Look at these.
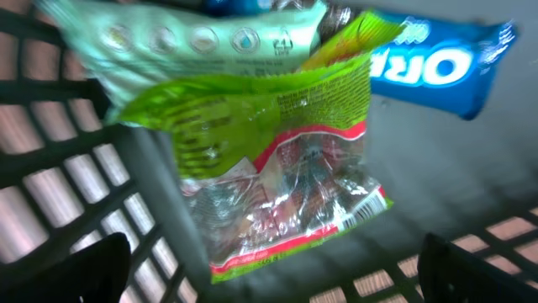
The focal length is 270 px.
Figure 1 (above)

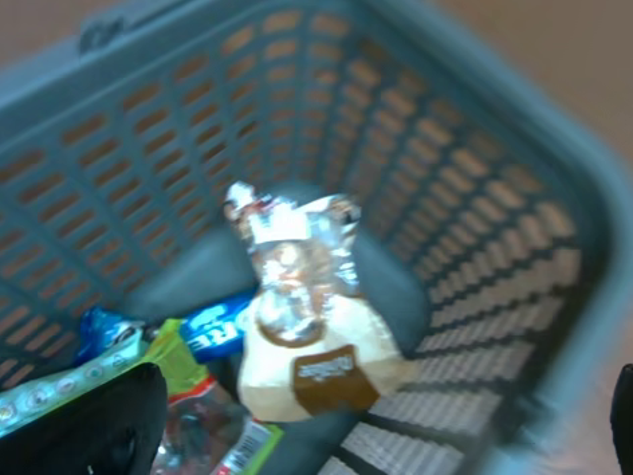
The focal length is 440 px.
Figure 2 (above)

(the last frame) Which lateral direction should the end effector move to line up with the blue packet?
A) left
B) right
A
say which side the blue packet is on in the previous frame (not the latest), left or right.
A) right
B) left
A
